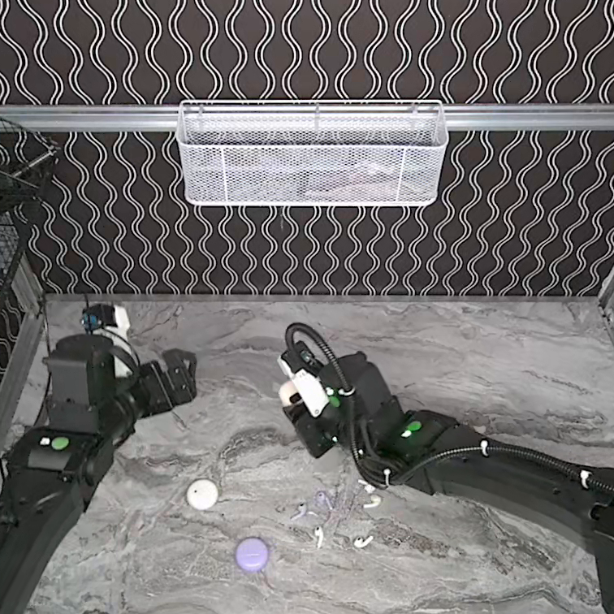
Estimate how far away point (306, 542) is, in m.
0.915
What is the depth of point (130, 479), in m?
0.980
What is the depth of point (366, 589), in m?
0.872
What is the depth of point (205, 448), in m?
1.016
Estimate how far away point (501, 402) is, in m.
1.083
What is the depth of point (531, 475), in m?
0.545
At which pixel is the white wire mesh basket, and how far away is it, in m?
(365, 161), 0.963 m
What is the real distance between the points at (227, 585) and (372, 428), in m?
0.372
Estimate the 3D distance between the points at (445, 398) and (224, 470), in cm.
41.4
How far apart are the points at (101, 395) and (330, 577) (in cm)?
45.8
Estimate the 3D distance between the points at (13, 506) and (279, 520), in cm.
48.8
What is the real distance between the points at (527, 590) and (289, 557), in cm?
34.5
